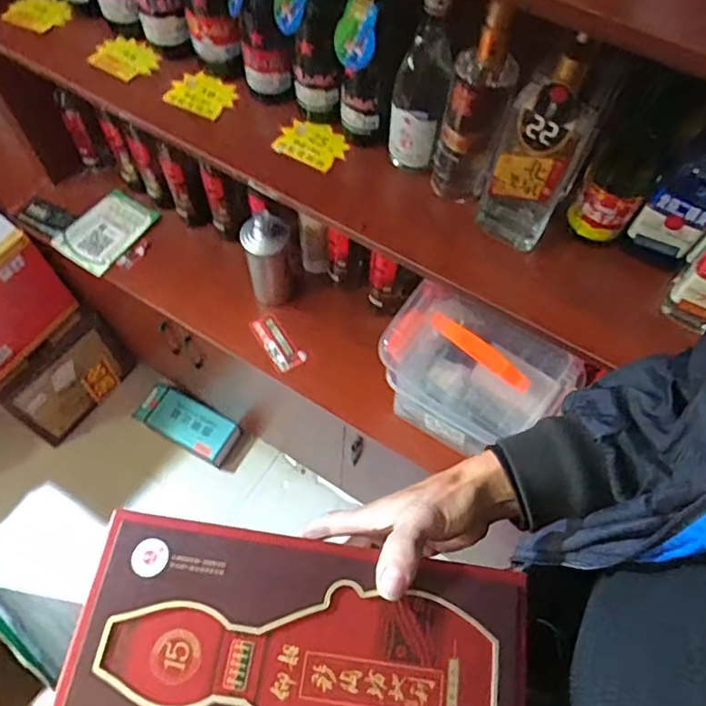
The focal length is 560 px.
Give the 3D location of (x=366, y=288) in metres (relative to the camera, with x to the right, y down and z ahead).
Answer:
(0.025, -0.121, 1.037)

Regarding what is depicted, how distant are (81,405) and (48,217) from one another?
1.815 ft

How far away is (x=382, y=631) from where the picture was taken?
1.222 ft

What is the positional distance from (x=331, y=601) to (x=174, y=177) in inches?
33.31

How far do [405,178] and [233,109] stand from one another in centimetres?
27.4

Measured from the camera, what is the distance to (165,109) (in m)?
0.802

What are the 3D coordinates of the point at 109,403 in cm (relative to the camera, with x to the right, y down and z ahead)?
(-67.4, 13.9, 157.3)

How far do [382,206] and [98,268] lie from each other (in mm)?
605

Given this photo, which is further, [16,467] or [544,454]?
[16,467]

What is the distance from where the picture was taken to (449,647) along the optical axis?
37.3cm

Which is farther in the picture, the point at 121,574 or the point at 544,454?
the point at 544,454

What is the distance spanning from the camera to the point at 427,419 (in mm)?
873

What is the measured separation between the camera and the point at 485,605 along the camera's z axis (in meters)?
0.380

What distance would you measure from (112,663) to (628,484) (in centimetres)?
37.2

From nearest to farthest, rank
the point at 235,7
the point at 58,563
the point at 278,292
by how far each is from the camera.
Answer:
1. the point at 235,7
2. the point at 278,292
3. the point at 58,563

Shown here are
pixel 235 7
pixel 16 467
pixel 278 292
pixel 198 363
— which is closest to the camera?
pixel 235 7

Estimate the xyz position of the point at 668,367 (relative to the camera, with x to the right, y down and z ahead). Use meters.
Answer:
(0.242, 0.011, 0.423)

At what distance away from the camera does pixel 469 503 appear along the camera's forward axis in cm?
41.1

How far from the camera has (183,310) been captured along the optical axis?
3.332 ft

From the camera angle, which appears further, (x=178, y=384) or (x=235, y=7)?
(x=178, y=384)

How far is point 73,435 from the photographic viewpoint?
1.526 meters

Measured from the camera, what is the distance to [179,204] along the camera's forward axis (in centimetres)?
106.0

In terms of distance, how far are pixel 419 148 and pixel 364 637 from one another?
0.562 metres
